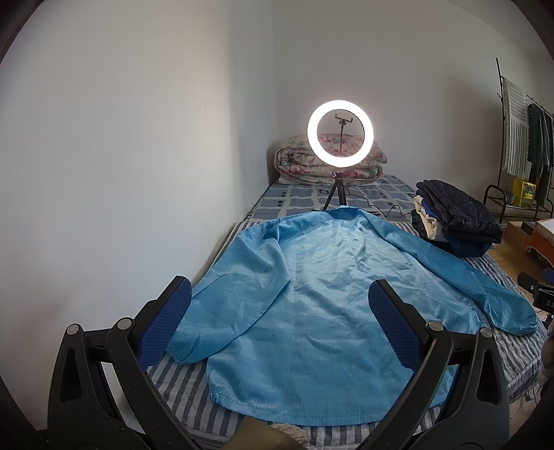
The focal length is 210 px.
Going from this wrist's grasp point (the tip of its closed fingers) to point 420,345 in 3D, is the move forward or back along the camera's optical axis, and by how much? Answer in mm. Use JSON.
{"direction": "back", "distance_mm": 73}

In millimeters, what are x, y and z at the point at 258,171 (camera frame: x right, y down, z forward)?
(-106, -255, 1136)

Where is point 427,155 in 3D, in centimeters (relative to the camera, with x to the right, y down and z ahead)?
(139.6, -59.4, 156.9)

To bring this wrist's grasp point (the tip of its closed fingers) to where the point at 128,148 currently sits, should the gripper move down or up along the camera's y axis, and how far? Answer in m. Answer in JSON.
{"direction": "up", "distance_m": 0.158}

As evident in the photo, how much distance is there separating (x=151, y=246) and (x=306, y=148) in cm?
111.5

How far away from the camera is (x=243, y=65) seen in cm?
79.1

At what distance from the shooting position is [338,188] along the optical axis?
2.666 feet

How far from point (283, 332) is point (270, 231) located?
0.374 metres

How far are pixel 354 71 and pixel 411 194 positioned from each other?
3.732 ft

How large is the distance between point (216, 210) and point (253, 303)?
0.345m

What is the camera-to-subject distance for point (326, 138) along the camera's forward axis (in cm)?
127.7

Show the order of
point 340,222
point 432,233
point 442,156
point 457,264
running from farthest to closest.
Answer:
point 442,156, point 340,222, point 432,233, point 457,264

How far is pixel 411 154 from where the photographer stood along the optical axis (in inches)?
62.94

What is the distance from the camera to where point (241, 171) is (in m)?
0.885

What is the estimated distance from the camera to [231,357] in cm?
30.9

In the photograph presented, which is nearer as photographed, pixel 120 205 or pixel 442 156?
pixel 120 205

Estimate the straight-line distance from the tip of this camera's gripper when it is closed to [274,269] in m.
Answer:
0.420

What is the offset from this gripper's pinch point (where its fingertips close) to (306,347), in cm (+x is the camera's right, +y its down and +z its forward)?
(5.4, 19.9, 20.5)

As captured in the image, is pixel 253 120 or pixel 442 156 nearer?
pixel 253 120

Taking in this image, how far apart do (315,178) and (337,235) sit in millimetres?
720

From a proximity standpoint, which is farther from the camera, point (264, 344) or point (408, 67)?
point (408, 67)

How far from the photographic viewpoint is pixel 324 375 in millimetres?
276

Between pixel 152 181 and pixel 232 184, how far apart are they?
17.16 inches

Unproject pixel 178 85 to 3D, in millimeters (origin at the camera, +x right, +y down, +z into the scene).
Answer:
(-238, -321, 399)

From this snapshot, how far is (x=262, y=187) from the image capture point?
1.238 metres

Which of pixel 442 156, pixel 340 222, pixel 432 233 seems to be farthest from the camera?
pixel 442 156

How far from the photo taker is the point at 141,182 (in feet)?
1.104
